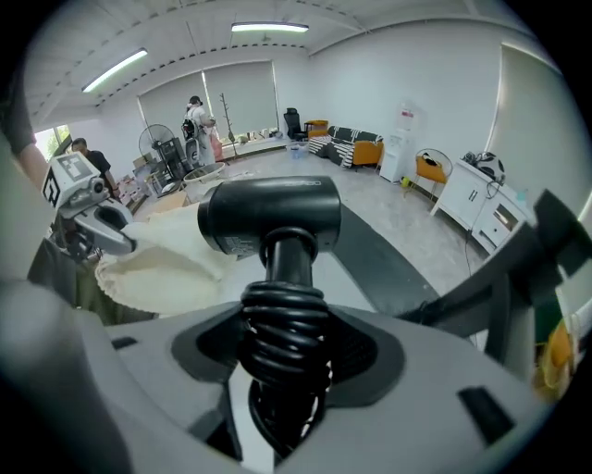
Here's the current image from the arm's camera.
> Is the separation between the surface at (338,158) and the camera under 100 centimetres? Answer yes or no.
No.
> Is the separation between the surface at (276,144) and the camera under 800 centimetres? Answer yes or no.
Yes.
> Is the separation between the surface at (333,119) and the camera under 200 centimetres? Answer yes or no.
No.
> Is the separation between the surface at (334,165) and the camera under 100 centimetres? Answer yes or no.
No.
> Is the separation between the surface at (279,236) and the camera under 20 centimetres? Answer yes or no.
Yes.
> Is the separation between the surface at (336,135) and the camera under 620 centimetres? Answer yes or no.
Yes.
